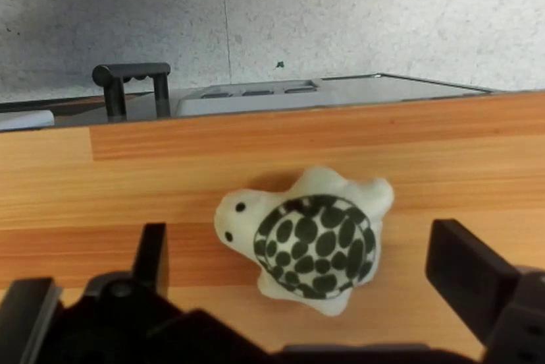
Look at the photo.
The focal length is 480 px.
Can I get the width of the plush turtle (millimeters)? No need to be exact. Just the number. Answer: 68
